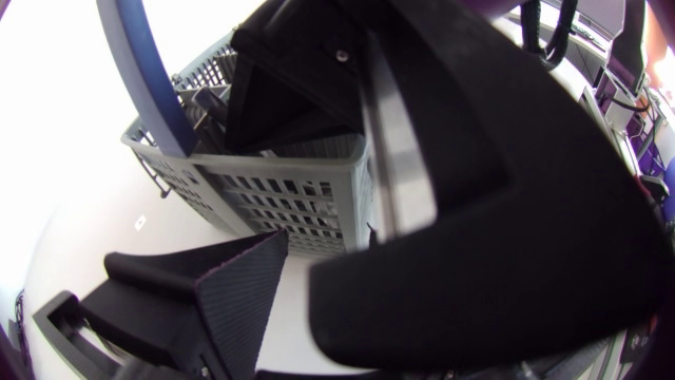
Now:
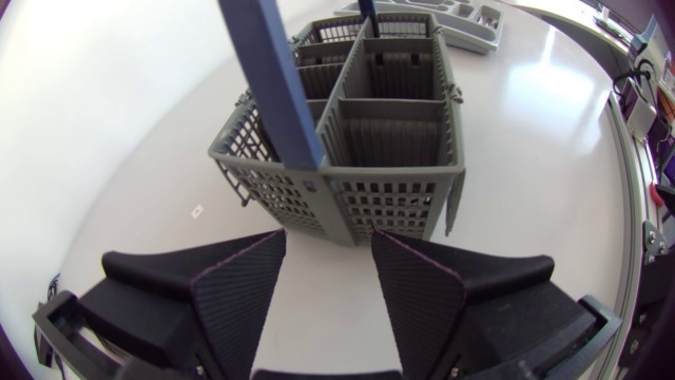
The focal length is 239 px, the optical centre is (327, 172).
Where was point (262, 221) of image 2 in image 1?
[203, 234]
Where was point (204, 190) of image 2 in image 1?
[147, 199]
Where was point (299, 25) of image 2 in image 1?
hidden
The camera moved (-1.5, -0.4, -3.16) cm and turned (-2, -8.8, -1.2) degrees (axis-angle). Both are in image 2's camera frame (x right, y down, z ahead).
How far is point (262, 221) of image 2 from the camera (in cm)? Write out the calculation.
Same point in image 1: (203, 234)
Lens distortion: too large to triangulate
Depth by eye ~ 24.5 cm
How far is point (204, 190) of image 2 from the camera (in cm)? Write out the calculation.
Same point in image 1: (147, 199)
Lens distortion: too large to triangulate
Depth by eye ~ 29.7 cm
